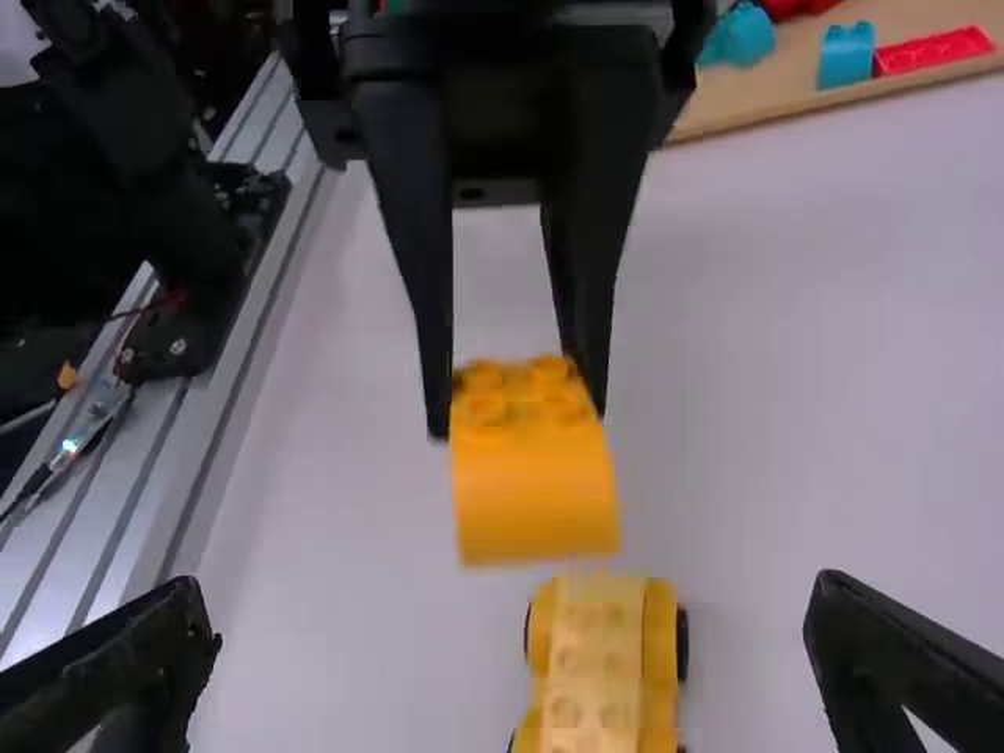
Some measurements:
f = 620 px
Ignore everything else; how wide is the block at (x=531, y=463)?
Something like 0.031 metres.
Need depth of the block at (x=531, y=463) from the camera.
It's 0.119 metres away.
From the camera, how far is the yellow car?
Looks like 0.214 metres.
